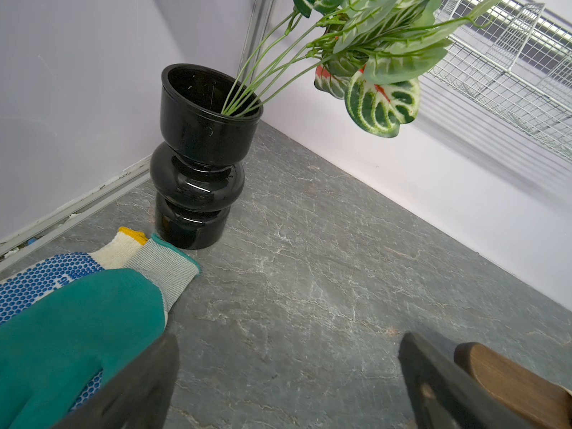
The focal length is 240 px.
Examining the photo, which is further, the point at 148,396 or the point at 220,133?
the point at 220,133

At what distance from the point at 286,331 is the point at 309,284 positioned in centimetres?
7.7

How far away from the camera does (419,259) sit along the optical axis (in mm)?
504

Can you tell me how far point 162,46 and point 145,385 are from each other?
0.414 metres

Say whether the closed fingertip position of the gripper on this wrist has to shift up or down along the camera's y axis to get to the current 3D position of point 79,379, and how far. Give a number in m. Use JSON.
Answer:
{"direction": "down", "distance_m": 0.068}

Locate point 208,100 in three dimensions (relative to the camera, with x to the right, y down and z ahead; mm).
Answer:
(-81, -112, 252)

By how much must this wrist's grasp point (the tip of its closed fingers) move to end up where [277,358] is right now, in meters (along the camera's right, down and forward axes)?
(-0.009, 0.099, 0.171)

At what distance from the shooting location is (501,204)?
1.944 ft

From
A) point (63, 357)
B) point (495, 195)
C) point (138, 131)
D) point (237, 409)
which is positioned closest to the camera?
point (63, 357)

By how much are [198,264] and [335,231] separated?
259 mm

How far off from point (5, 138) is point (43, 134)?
3.2 cm

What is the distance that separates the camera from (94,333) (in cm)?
20.1

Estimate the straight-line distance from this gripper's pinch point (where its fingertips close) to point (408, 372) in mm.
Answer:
47

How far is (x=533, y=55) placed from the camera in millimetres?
449

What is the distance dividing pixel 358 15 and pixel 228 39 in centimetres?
41.5

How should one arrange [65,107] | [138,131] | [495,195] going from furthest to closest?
[495,195], [138,131], [65,107]

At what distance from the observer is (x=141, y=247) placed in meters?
0.273

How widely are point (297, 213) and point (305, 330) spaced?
0.645ft

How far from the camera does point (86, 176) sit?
1.069ft

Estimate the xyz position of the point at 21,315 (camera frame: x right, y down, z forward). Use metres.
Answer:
(-0.210, 0.075, 0.190)

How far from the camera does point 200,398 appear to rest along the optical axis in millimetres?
219

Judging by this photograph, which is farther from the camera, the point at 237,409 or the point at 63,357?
the point at 237,409

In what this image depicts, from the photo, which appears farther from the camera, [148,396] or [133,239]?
[133,239]

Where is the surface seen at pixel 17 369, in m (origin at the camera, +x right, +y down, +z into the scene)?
(-0.194, 0.104, 0.173)

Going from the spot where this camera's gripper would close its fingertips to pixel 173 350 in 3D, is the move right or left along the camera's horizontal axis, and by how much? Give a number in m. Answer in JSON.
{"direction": "left", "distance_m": 0.043}

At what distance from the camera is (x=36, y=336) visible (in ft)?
0.610

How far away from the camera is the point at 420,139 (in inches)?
22.89
